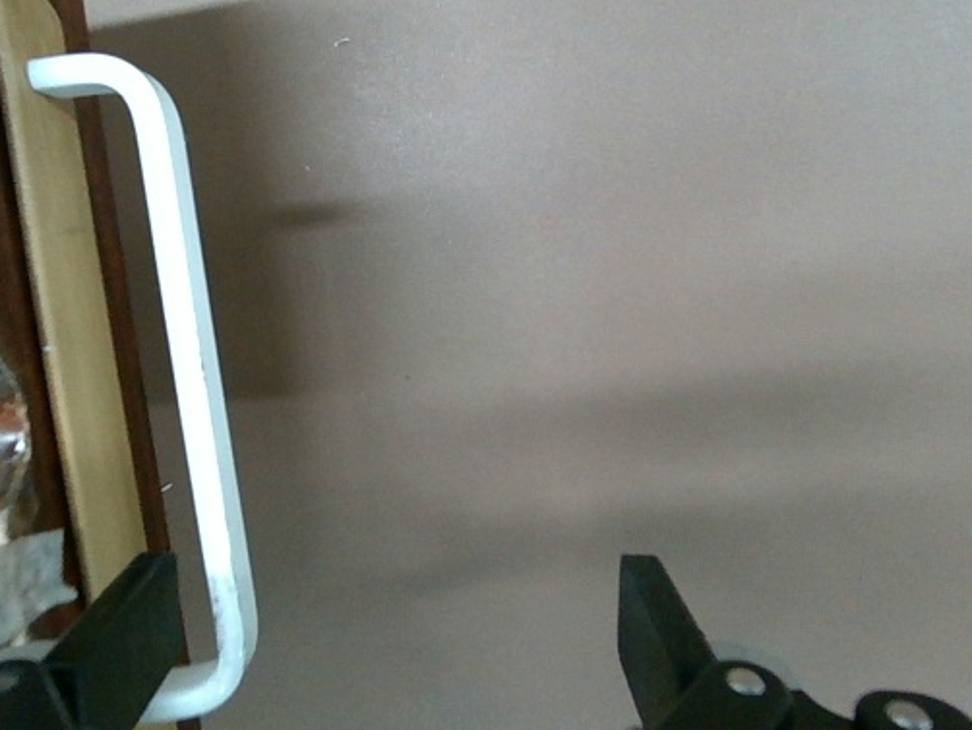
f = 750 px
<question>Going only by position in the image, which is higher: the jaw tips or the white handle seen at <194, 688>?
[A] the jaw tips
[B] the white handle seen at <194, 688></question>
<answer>[A] the jaw tips</answer>
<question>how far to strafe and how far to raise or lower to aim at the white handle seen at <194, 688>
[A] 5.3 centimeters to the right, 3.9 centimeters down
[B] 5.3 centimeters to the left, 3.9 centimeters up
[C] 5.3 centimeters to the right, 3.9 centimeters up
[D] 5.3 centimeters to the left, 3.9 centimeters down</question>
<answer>[D] 5.3 centimeters to the left, 3.9 centimeters down</answer>
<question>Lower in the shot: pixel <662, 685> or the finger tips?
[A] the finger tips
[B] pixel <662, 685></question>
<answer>[B] pixel <662, 685></answer>
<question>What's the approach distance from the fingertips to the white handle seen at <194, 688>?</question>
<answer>1.8 centimeters</answer>
